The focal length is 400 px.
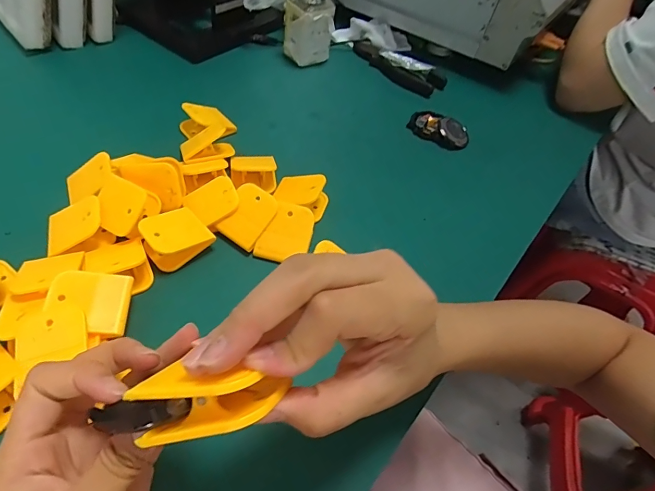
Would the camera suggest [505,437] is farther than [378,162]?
Yes

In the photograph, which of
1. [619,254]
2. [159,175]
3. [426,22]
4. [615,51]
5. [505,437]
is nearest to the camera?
[159,175]

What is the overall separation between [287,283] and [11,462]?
0.132 metres

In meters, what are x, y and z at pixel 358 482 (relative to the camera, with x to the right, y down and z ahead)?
(0.020, 0.165, 0.283)

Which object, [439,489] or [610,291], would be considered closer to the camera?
[439,489]

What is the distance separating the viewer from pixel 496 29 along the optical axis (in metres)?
0.556

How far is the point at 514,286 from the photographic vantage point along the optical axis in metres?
0.866

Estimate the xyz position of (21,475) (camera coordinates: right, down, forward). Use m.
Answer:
(-0.122, 0.092, 0.150)

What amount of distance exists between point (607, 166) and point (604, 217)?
3.67 inches

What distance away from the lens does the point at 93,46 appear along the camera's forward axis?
54.7cm

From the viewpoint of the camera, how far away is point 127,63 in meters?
0.568

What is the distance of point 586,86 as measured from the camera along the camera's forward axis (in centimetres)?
56.6

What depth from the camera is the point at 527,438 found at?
1055 millimetres

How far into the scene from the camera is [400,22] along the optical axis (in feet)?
2.126

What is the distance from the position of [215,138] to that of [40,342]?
0.842 feet

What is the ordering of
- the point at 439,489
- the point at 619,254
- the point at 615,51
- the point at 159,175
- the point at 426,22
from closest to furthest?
the point at 159,175 → the point at 439,489 → the point at 615,51 → the point at 426,22 → the point at 619,254

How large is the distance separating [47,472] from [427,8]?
26.80 inches

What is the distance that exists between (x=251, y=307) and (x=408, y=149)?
425 mm

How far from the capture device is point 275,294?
0.477 feet

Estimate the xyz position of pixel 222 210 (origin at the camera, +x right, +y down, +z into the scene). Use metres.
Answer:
(-0.100, -0.033, 0.371)

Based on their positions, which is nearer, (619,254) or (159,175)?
(159,175)

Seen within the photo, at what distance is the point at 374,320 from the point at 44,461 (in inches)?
5.83

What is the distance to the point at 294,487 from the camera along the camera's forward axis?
0.269 metres
